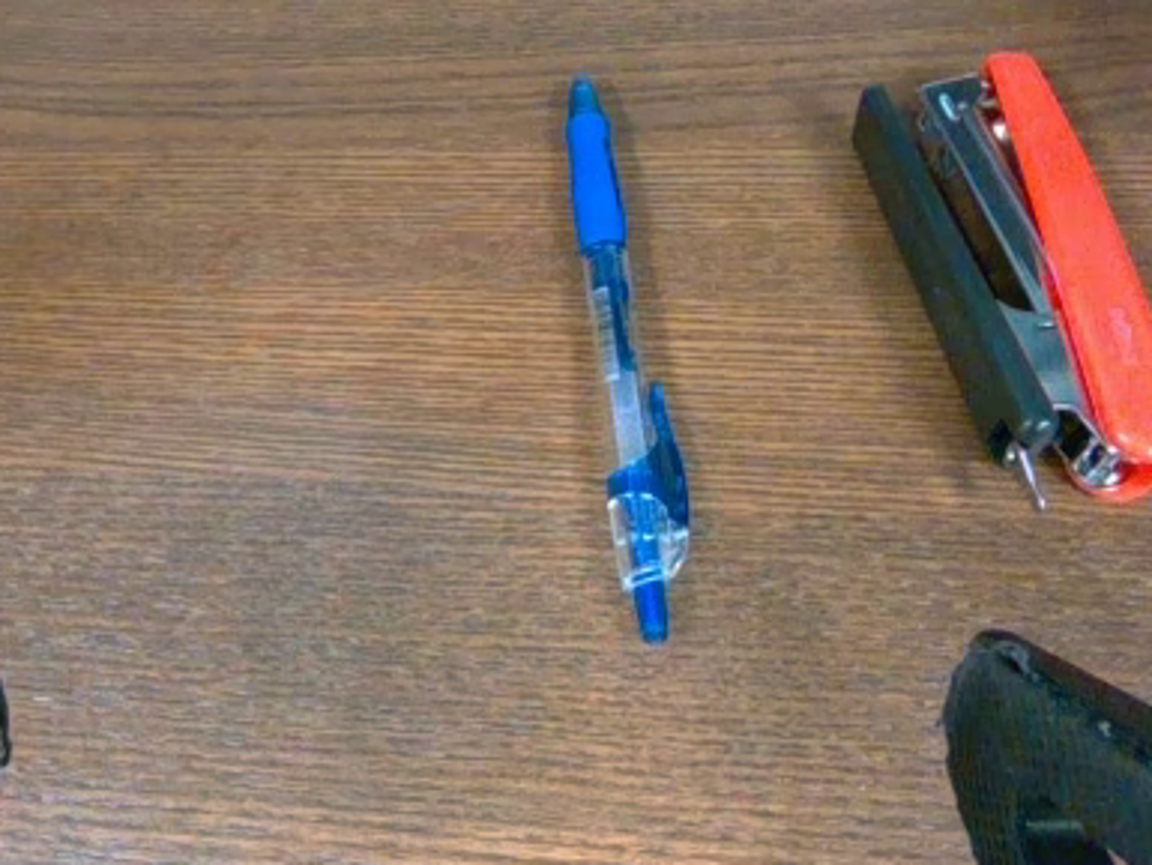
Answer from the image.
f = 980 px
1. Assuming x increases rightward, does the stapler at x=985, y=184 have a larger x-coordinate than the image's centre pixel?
yes
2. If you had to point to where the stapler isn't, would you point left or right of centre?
left
